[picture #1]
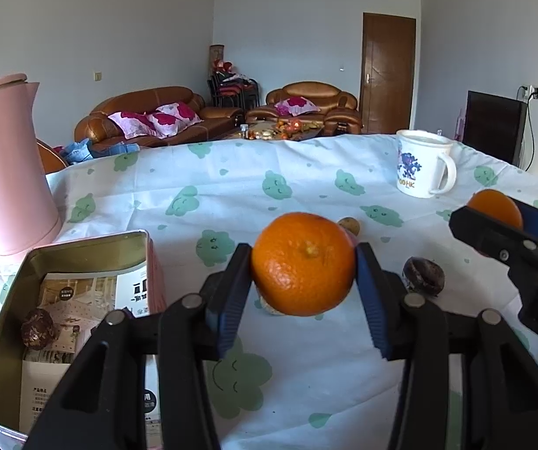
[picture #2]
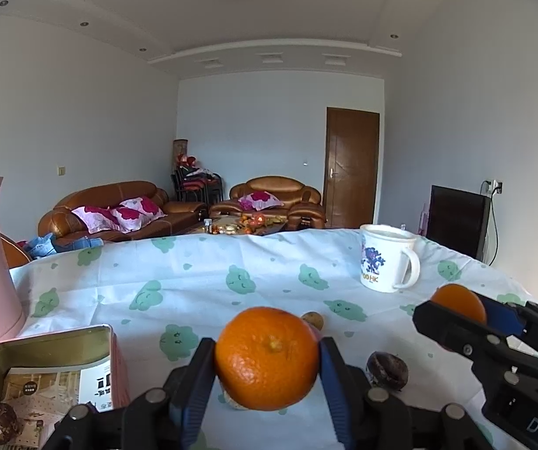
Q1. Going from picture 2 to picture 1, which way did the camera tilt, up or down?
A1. down

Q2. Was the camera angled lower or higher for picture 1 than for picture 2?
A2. lower

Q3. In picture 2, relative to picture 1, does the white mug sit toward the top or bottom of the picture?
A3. bottom

